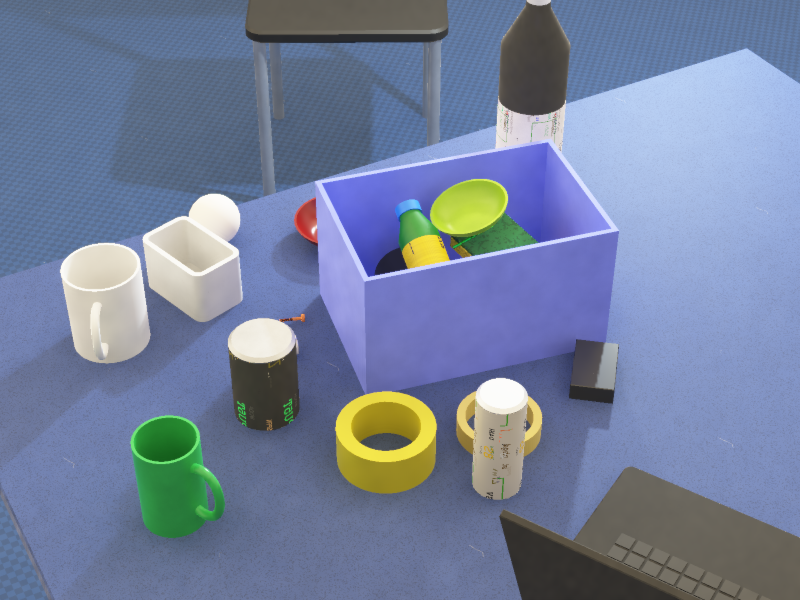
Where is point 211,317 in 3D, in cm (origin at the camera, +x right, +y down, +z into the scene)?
(-23.1, 2.1, 176.8)

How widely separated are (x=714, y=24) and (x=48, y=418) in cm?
289.0

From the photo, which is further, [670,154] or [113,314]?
[670,154]

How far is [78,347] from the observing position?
1712mm

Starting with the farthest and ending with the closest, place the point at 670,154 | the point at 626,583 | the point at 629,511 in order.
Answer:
1. the point at 670,154
2. the point at 629,511
3. the point at 626,583

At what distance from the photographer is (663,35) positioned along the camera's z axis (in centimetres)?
401.1

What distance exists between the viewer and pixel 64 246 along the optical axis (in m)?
3.26

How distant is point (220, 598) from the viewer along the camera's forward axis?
4.708ft

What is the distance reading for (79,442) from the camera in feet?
5.26

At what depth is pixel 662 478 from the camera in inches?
61.51

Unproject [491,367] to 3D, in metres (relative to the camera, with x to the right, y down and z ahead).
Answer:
(0.108, 0.079, 1.696)

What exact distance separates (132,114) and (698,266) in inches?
85.37

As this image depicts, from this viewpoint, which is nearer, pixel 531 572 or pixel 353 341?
pixel 531 572

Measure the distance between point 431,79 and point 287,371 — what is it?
170.1cm

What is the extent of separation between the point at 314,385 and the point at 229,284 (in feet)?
0.60

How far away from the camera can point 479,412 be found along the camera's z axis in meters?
1.47

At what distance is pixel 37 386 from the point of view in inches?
65.98

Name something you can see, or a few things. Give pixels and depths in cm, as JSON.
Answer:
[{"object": "ball", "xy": [217, 215], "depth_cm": 184.2}, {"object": "can", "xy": [499, 438], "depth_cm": 147.4}]
